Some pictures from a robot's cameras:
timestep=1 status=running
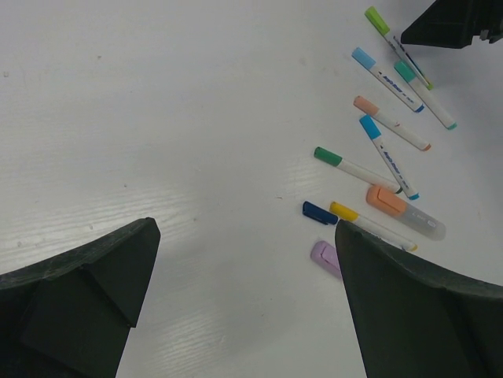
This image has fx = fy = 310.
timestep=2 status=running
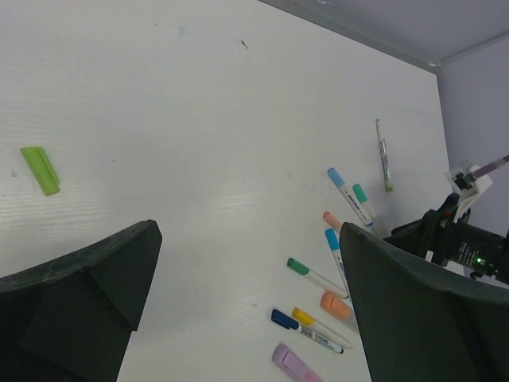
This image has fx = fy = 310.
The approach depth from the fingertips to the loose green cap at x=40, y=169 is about 8.7 cm.
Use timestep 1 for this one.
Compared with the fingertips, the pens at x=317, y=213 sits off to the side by 7.0 cm right.
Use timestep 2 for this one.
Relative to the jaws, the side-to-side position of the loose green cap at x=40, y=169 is 17.2 cm left.
